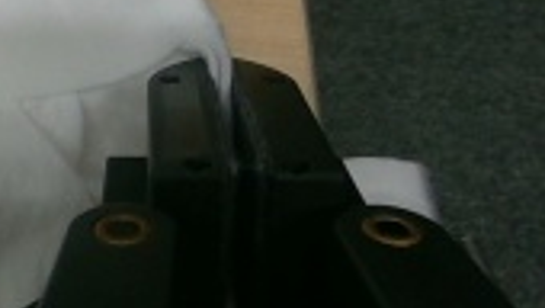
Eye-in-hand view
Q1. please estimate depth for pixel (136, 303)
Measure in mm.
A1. ~61 mm

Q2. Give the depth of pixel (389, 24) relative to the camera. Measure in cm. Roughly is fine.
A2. ~94 cm

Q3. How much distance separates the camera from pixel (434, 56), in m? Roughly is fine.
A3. ~0.94 m

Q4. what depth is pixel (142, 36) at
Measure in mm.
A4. ~117 mm

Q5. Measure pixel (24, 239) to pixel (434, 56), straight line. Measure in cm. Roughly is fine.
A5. ~88 cm

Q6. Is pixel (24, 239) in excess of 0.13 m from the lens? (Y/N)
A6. N

